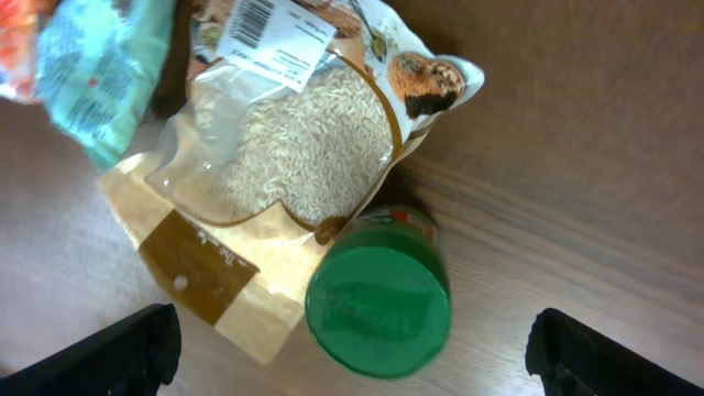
**To switch this shot from landscape to portrait, suppose you rotate it a quarter turn to the left, counterclockwise. Would the ribbed green lid then sit below or above the pale teal packet at x=103, y=39?**
Above

**Relative to the gripper in the camera image, which side does the pale teal packet at x=103, y=39 leave unoccupied, left or right?**
Right

**If paint floods the photo upward from the bottom, does the pale teal packet at x=103, y=39 stay clear of it longer than the ribbed green lid?**
Yes

